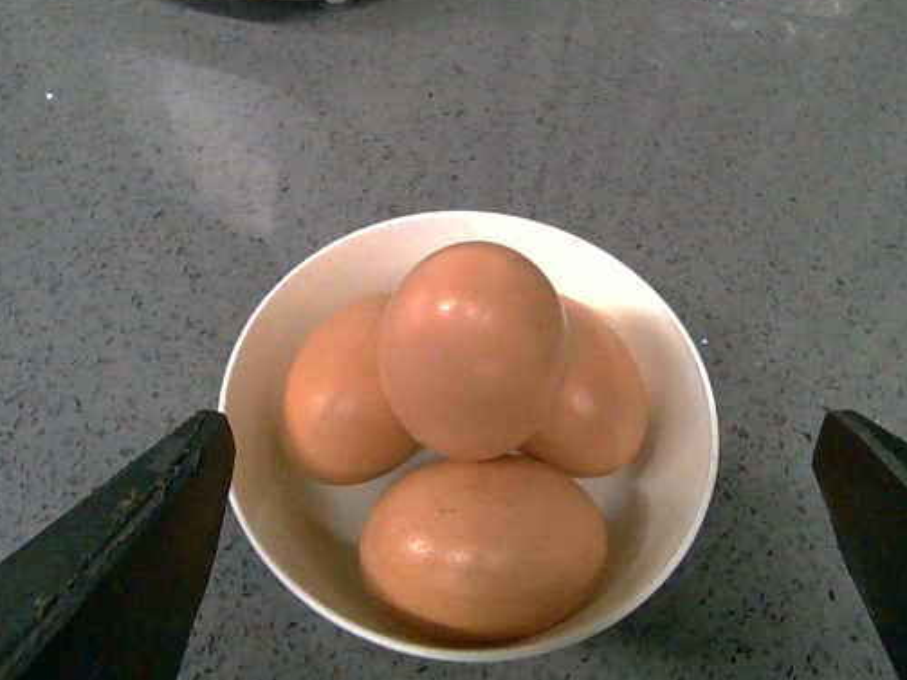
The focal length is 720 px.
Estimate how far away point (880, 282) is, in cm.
25.8
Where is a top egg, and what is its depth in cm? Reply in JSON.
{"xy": [475, 332], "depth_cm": 14.0}
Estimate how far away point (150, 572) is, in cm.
8.1
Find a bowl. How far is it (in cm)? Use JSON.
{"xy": [298, 522], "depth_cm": 16.8}
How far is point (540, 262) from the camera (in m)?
0.20
